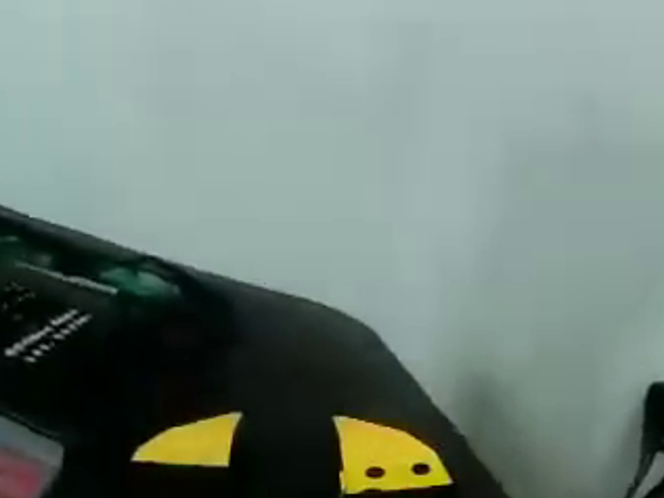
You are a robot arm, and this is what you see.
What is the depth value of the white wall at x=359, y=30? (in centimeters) about 58.7 cm
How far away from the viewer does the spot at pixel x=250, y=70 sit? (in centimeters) about 57.8 cm
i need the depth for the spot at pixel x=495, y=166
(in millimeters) about 634 mm
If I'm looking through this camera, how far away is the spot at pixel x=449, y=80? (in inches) about 24.0 in
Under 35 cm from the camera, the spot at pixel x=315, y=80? no
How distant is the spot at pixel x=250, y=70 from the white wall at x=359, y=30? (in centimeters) about 17.0 cm
